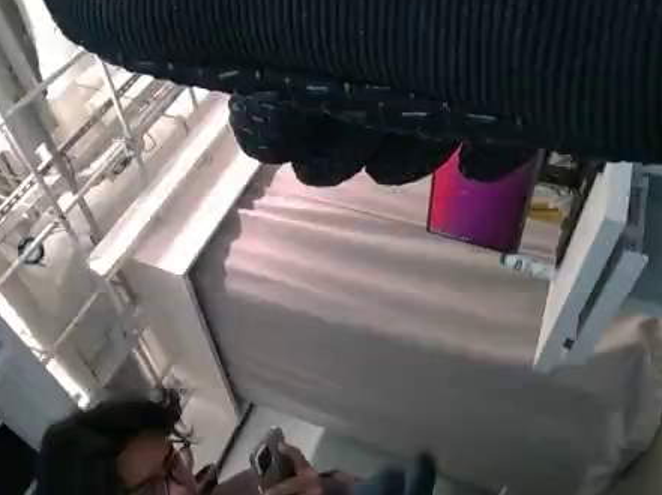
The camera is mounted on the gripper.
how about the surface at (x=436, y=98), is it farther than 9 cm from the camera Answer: No.
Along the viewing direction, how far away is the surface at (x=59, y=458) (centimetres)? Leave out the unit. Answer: 73.7
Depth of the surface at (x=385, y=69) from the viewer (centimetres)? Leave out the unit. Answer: 7.1
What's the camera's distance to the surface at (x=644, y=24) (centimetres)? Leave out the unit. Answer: 5.9
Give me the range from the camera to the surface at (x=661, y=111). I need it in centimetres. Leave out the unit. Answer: 6.3
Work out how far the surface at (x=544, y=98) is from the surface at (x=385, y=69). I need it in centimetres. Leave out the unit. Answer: 1.8
